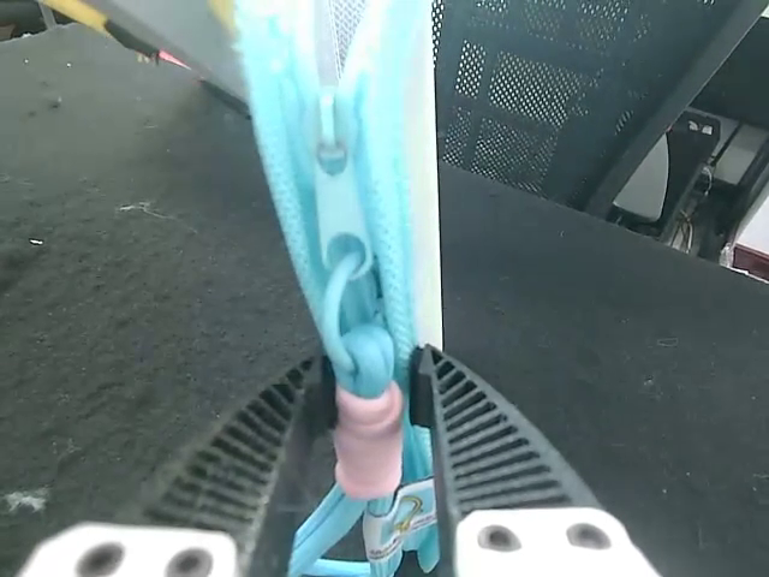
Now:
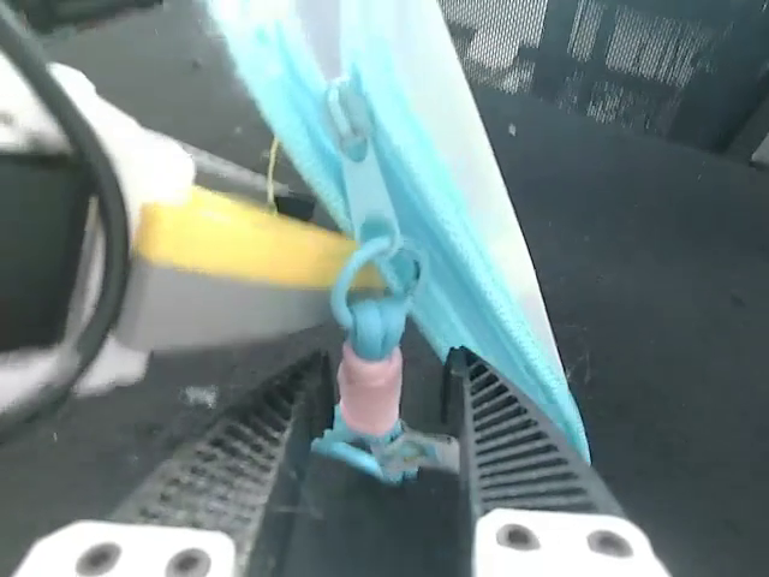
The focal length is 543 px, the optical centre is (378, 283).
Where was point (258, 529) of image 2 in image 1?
on the gripper
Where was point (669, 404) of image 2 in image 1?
hidden
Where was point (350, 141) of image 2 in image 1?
moved
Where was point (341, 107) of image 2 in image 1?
moved
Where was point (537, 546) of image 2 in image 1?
on the gripper
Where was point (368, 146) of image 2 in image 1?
moved
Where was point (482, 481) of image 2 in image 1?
on the gripper
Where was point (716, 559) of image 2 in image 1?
out of view
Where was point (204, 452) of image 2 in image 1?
on the gripper
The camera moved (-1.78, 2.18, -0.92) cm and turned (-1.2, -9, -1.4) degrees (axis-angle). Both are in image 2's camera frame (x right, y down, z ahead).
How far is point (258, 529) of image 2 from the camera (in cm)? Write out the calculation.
Same point in image 1: it moves with the camera, so can't triangulate
Depth ≈ 8.3 cm
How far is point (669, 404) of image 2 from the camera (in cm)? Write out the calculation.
Same point in image 1: hidden, so can't triangulate
Depth ≈ 24.1 cm
